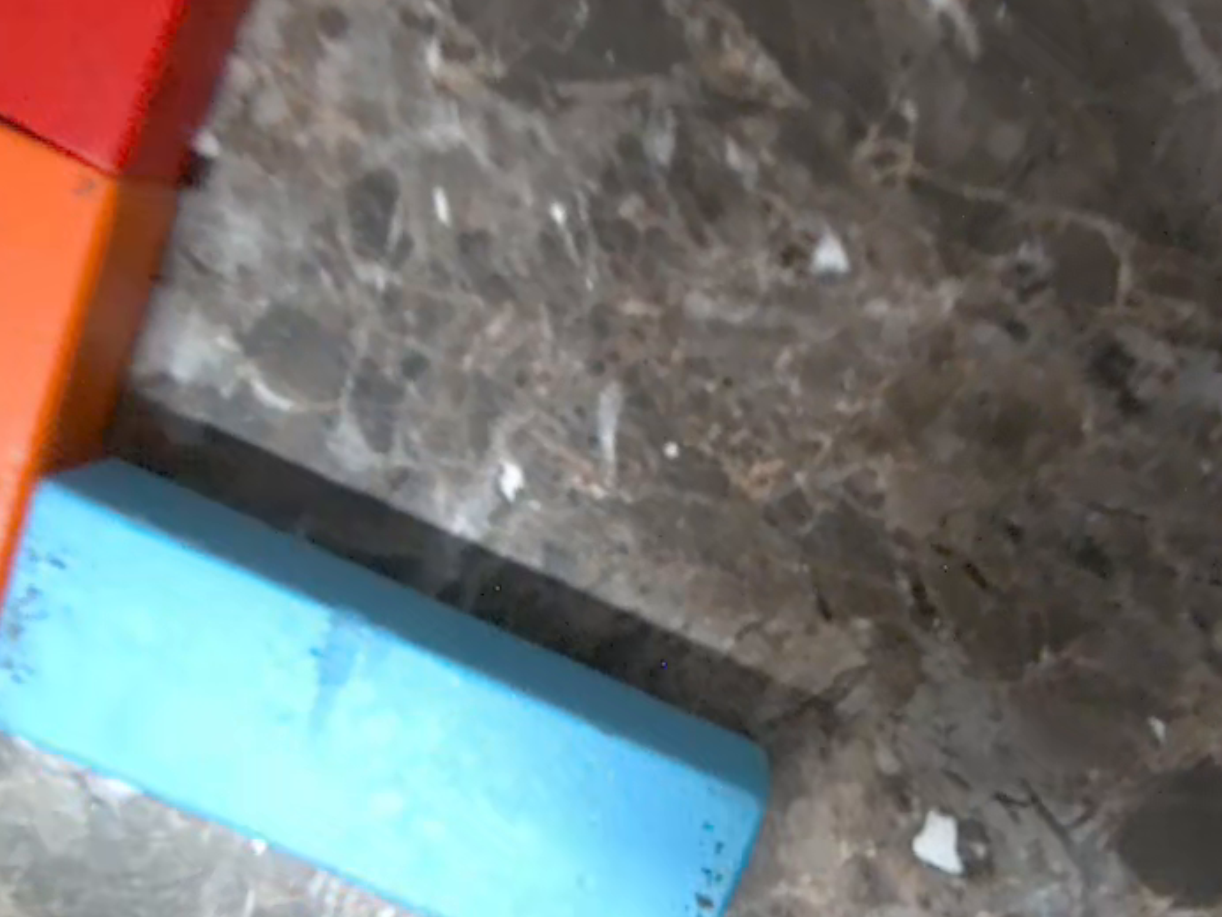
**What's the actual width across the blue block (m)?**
0.031 metres

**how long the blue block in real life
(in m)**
0.087 metres

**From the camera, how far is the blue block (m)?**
0.134 metres

